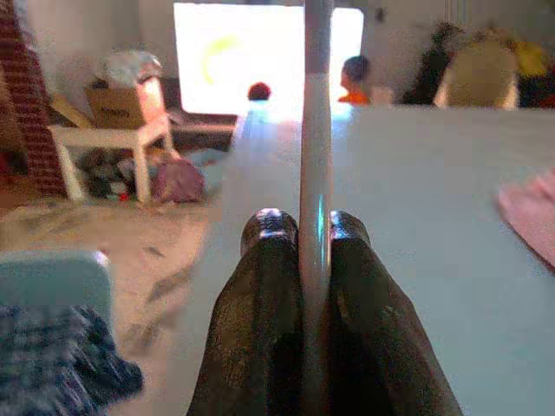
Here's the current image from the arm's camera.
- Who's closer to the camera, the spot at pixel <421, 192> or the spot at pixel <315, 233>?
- the spot at pixel <315, 233>
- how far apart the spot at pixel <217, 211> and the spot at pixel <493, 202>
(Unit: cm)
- about 26.1 cm
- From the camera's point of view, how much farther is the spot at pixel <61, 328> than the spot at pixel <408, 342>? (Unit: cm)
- about 25.3 cm
